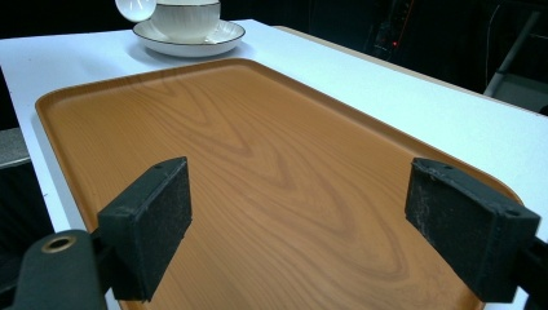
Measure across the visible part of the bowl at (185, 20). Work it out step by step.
True span ≈ 10.4 cm
Opposite edges: (150, 21), (219, 21)
Span in the image = 219 - 150 = 69 px
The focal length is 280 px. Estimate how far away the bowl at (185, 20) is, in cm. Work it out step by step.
Distance from the camera = focal length × true span / span in the image = 280 × 10.4 / 69 = 42.2 cm
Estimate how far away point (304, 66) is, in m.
0.45
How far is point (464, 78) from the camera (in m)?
1.46
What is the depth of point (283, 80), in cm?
37.6
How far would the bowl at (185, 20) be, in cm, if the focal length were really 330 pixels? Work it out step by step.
Distance from the camera = focal length × true span / span in the image = 330 × 10.4 / 69 = 49.7 cm
